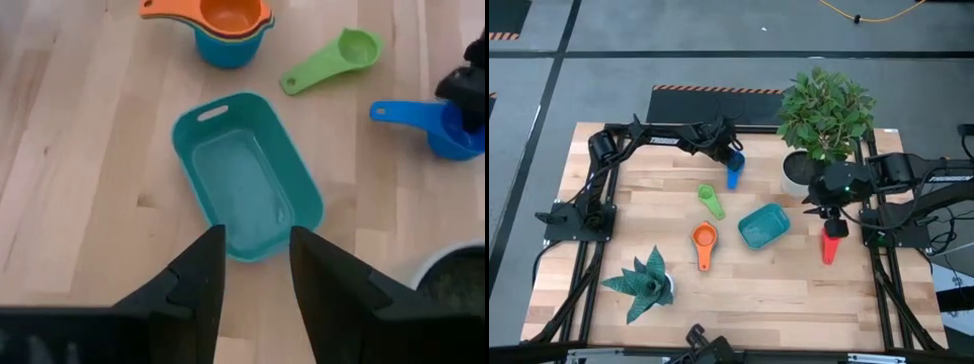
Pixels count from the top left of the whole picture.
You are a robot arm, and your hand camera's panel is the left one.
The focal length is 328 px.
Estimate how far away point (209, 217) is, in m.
0.313
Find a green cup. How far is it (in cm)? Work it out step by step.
Location: (334, 59)
Edges: (283, 75), (379, 39)
Size in pixels = √((379 − 283)² + (75 − 39)²) = 103 px
True size ≈ 12.6 cm
Distance = focal length × true size / size in pixels = 328 × 12.6 / 103 = 40.1 cm
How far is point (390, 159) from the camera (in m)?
0.374
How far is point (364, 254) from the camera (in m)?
0.340
